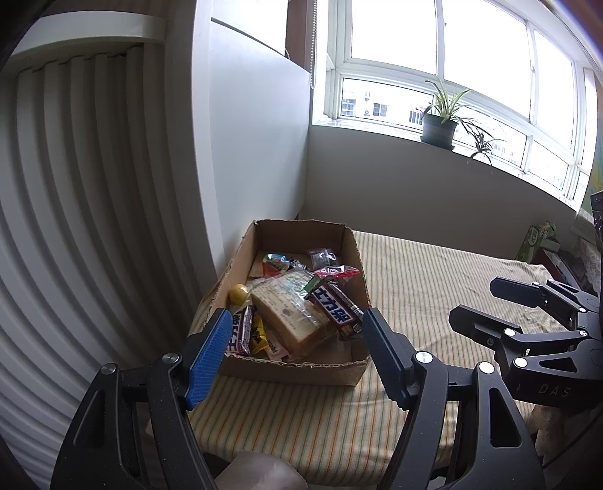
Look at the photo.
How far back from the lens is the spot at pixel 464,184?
Somewhere near 709 mm.
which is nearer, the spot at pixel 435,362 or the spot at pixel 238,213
The spot at pixel 435,362 is closest.
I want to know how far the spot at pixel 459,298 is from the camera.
Close to 329 mm.
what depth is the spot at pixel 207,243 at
Close to 290 mm.
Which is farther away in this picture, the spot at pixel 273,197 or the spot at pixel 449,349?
The spot at pixel 273,197 is deeper.
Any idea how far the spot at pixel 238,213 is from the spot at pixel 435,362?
About 362 mm, straight-line.
